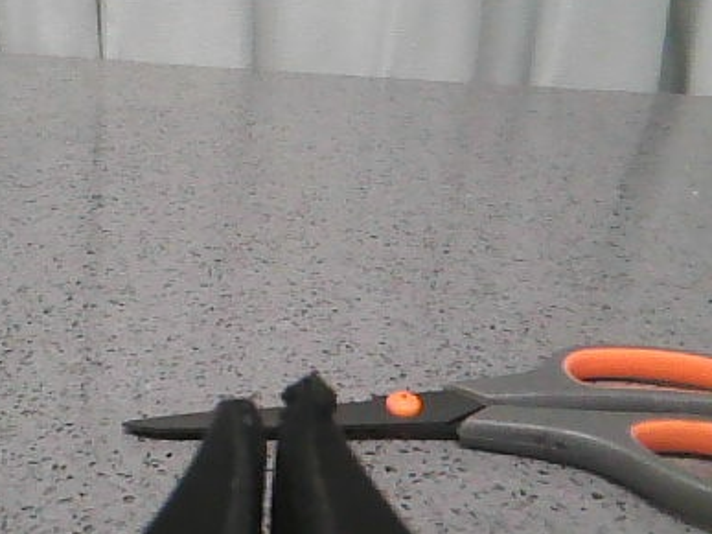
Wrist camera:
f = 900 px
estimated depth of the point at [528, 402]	0.283 m
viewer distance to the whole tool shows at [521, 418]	0.272 m
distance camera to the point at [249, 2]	0.604 m
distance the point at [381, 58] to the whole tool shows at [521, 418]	0.398 m
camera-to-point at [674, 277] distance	0.393 m
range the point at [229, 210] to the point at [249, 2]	0.255 m
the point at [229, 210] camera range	0.402 m
